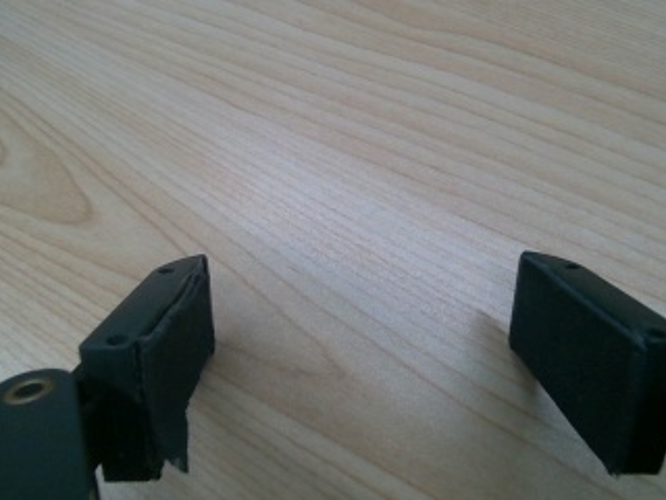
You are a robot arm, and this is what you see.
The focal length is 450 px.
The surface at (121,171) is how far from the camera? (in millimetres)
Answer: 130 millimetres
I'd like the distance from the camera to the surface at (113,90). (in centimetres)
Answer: 14.7 centimetres
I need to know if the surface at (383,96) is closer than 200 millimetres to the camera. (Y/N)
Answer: Y
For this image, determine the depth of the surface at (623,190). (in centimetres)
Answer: 12.9 centimetres
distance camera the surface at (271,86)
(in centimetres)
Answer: 14.9 centimetres
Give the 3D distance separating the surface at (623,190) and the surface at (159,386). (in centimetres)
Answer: 13.1 centimetres
